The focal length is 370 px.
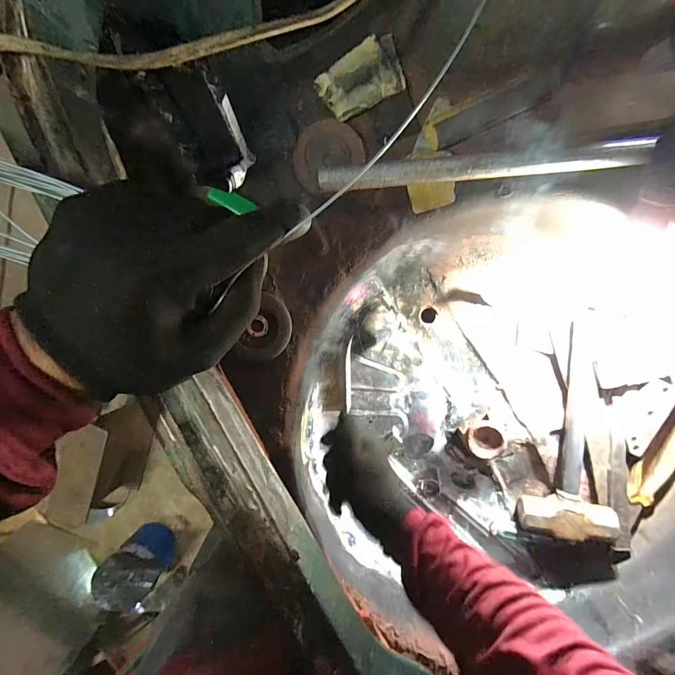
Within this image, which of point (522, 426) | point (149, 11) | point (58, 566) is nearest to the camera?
point (149, 11)

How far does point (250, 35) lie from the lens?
252 millimetres

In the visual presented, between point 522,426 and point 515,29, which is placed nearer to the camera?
point 515,29

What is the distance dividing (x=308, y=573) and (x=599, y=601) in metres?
0.557

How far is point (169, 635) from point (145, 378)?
1.534ft

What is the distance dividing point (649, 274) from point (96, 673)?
1.880 meters

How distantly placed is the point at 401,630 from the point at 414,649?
2.7 centimetres

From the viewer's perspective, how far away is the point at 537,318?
573 millimetres

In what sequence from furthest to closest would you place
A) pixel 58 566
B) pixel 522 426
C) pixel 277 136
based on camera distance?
pixel 58 566 → pixel 522 426 → pixel 277 136

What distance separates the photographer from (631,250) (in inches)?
18.45

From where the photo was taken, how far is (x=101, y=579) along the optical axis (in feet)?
3.841

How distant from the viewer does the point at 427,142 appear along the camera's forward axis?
16.56 inches

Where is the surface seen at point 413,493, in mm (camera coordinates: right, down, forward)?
(124, 254, 601)

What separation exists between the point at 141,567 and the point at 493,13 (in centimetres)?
162.5

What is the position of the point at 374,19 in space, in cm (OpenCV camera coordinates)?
(4.1, -35.1, 40.7)

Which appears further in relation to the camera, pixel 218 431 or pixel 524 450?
pixel 524 450

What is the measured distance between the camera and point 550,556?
2.021 feet

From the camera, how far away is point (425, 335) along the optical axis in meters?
0.602

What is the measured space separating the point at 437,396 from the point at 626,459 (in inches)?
11.78

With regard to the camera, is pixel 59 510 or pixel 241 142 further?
pixel 59 510

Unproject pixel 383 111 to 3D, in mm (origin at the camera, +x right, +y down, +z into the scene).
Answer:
(54, -268, 438)

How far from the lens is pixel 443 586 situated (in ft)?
1.139

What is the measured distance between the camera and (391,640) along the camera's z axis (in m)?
0.499
